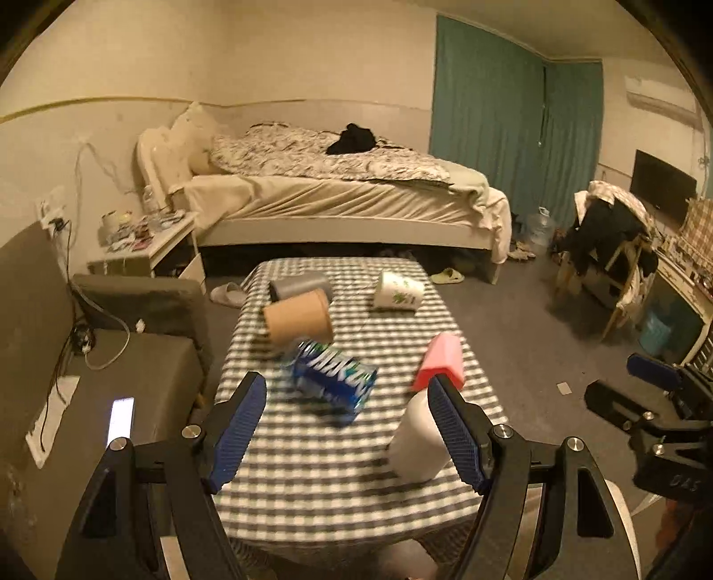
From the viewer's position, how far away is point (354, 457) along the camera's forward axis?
27.5 cm

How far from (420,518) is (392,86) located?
2.953m

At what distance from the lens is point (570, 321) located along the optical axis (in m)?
1.317

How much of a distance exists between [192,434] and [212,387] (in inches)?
39.21

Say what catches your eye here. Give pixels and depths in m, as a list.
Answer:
- white cup (419, 440): 0.209 m
- checked table (312, 482): 0.247 m
- bed (339, 196): 1.262 m
- lit phone (121, 415): 0.436 m

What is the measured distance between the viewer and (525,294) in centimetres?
154.6

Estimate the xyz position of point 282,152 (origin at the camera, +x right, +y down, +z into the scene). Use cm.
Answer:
(-39.9, -95.5, 148.8)

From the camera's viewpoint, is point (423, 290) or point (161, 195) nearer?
point (423, 290)

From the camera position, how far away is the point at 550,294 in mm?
1578

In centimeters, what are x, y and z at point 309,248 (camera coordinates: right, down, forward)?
(-21.7, -33.5, 157.0)

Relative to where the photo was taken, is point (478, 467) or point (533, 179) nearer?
point (478, 467)

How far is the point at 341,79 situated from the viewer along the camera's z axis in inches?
76.12

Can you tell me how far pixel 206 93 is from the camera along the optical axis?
5.094 ft

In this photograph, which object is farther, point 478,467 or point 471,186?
point 471,186

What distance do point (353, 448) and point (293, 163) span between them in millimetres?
1414

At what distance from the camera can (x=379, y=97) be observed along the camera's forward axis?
206.6 centimetres

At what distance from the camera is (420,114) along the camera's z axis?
218.1 cm

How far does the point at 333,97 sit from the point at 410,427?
2.769 metres
